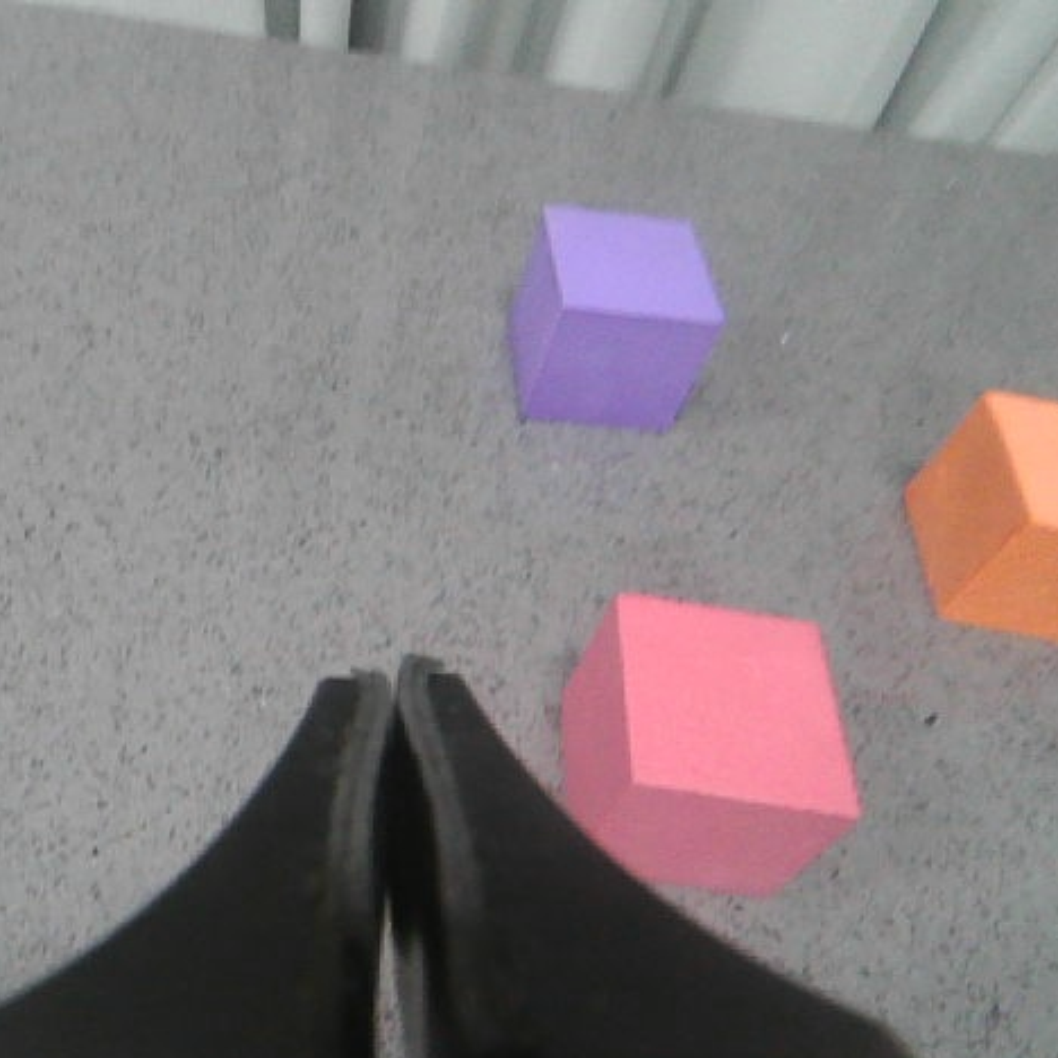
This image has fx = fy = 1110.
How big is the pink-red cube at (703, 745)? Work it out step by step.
Real size ≈ 8.3 cm
Endpoints: (564, 727), (851, 765)
Apparent size = √((851 - 564)² + (765 - 727)²) = 290 px
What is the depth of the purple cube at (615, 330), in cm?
43.2
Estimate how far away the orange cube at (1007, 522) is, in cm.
39.8
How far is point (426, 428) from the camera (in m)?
0.428
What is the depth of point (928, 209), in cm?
59.0
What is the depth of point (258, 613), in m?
0.362
